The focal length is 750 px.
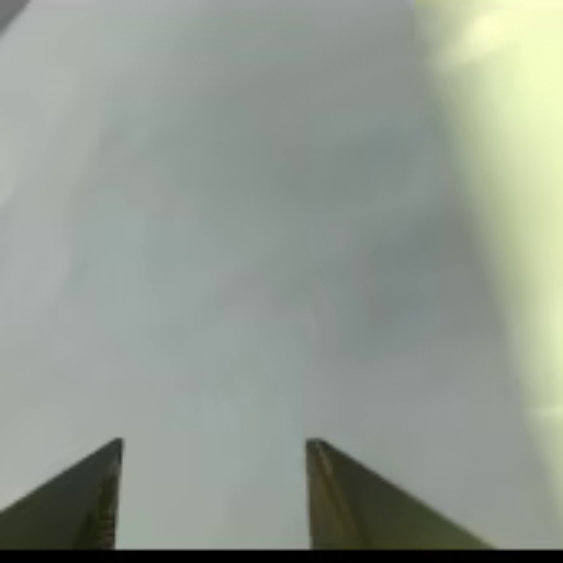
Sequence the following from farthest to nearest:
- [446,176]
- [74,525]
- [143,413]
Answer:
1. [143,413]
2. [446,176]
3. [74,525]

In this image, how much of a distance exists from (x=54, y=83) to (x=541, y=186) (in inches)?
9.33

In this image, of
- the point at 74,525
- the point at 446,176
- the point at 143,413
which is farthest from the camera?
the point at 143,413

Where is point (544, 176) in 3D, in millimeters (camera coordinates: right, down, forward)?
(76, -31, 231)

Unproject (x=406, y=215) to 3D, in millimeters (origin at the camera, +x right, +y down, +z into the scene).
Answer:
(41, -22, 258)

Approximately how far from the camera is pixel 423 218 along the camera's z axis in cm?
25.4

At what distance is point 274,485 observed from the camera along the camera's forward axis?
0.30m

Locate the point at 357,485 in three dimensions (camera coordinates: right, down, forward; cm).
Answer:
(1.6, 4.4, 16.2)

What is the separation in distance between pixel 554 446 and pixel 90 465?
0.14 metres

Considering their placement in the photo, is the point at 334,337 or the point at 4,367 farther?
the point at 4,367

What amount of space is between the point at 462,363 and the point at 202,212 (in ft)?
0.40

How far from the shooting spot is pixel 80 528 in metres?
0.14

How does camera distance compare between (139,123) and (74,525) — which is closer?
(74,525)

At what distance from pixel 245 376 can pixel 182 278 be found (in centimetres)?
5.1

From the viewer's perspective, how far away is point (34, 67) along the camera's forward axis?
36.9cm

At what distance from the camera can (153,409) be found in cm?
34.3

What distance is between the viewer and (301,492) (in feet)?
0.98

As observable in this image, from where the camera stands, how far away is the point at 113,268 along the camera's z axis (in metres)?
0.35

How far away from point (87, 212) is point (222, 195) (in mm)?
87

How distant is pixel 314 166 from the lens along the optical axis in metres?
0.28

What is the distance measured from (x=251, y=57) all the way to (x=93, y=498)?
0.19 m

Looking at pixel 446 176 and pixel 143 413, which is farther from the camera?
pixel 143 413

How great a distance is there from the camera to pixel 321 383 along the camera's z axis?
284 millimetres
